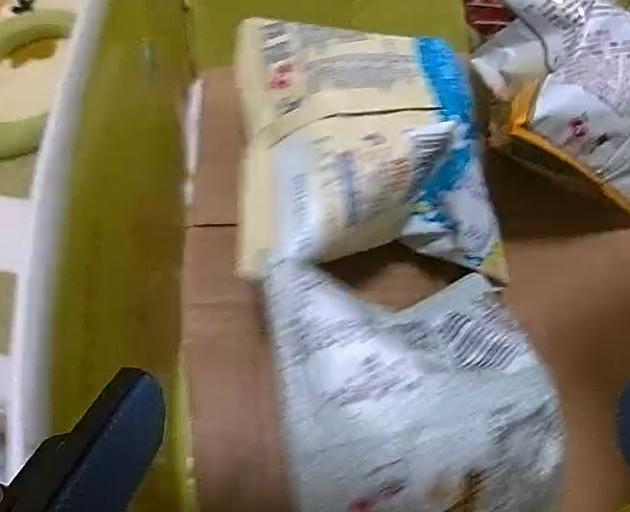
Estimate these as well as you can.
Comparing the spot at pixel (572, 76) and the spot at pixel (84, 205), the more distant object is the spot at pixel (572, 76).
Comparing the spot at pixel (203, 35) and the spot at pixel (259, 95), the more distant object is the spot at pixel (203, 35).
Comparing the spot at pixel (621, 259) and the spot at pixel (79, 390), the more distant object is the spot at pixel (621, 259).
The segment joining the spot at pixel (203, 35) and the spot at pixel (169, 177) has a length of 8.7 cm.
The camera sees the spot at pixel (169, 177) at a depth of 23.2 cm.
